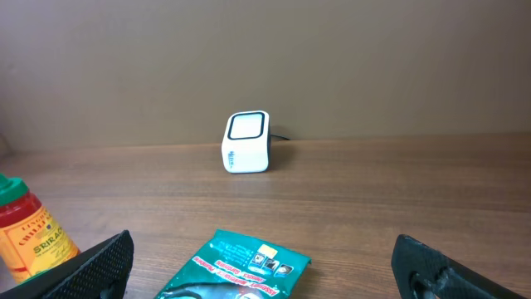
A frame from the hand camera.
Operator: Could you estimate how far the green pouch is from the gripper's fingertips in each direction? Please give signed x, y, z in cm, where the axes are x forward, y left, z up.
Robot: [20.5, 2.4, -9.9]
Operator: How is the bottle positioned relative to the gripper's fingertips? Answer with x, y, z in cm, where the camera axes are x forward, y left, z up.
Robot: [17.5, 22.8, -6.4]
